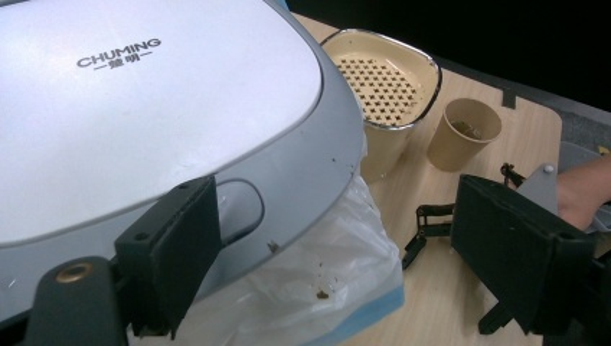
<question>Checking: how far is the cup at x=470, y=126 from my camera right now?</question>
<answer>0.420 meters</answer>
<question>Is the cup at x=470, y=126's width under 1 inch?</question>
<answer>no</answer>
